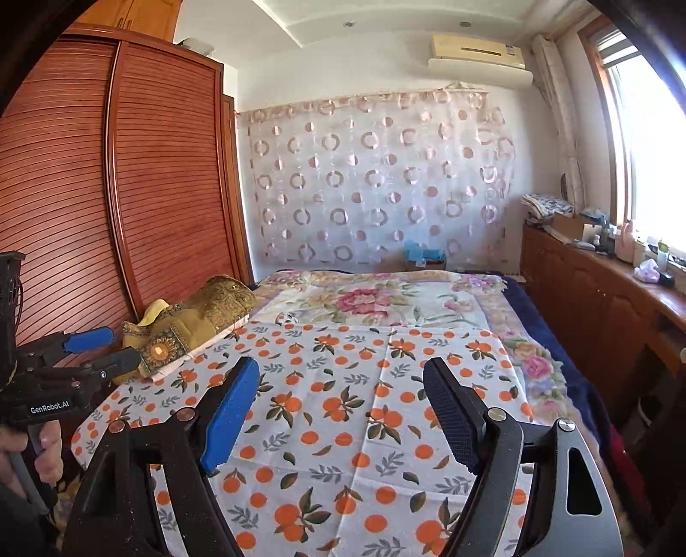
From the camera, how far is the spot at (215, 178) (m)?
1.119 m
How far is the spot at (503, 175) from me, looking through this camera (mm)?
1709 mm
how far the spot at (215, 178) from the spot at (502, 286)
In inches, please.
61.2 in
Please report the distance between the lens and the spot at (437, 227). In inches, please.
79.0 in
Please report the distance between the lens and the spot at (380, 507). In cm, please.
19.1 cm
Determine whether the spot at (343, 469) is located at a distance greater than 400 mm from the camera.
No
